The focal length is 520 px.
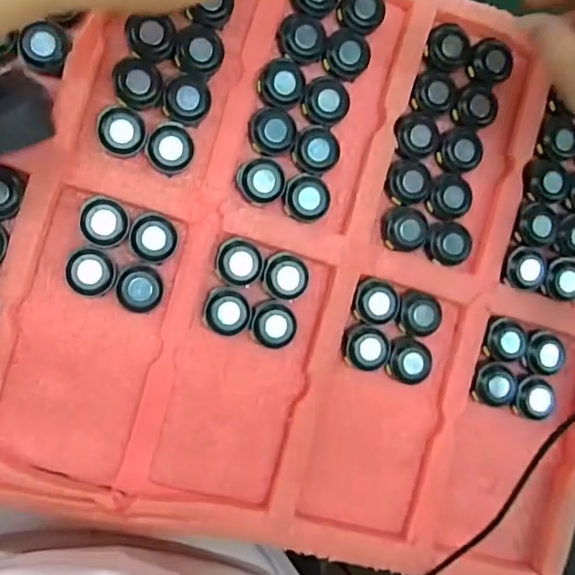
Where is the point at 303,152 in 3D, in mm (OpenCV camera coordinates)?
(9, -86, 329)

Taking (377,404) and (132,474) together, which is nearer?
(132,474)

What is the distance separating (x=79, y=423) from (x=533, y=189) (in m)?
0.34

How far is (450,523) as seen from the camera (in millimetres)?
372

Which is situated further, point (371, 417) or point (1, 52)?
point (371, 417)

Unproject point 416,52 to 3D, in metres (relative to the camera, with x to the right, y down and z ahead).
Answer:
(0.084, -0.156, 0.349)

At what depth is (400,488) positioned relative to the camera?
37.2 centimetres

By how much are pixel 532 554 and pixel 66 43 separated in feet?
1.50

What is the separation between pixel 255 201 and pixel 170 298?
81mm

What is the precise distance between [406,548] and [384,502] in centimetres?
3.1

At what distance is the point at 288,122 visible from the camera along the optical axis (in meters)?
0.33

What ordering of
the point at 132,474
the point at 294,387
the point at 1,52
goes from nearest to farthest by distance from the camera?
the point at 1,52 < the point at 132,474 < the point at 294,387

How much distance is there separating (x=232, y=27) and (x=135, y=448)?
0.27 metres

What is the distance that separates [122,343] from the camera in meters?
0.32

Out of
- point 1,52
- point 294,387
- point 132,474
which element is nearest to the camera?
point 1,52

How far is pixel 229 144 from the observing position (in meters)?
0.32

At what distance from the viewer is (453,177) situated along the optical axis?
1.195 ft

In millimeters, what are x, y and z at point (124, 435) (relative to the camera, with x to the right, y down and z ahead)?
(-101, 90, 317)

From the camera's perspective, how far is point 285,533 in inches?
13.30

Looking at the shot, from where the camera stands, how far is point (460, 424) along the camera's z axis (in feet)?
1.25

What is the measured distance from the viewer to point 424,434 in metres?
0.37

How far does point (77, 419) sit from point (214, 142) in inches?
7.52
